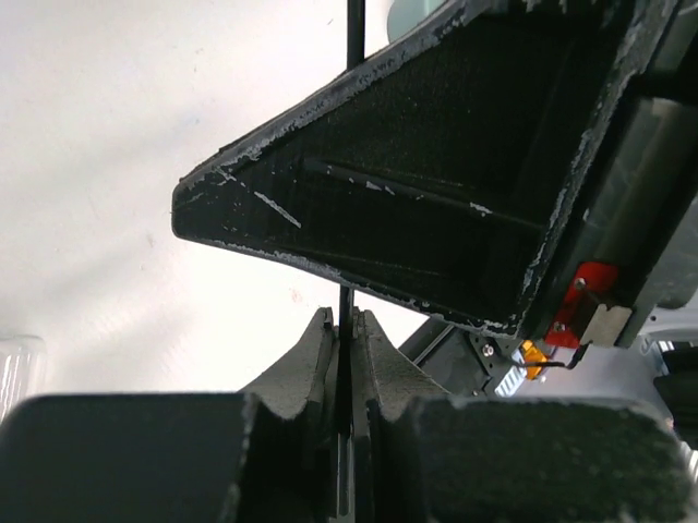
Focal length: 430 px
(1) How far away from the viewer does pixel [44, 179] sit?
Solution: roughly 0.321 meters
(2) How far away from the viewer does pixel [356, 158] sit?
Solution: roughly 0.096 meters
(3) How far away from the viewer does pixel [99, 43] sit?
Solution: roughly 0.354 meters
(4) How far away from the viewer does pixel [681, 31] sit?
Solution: roughly 0.076 meters
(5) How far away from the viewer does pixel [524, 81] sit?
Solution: roughly 0.086 meters
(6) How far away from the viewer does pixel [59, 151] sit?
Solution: roughly 0.329 meters
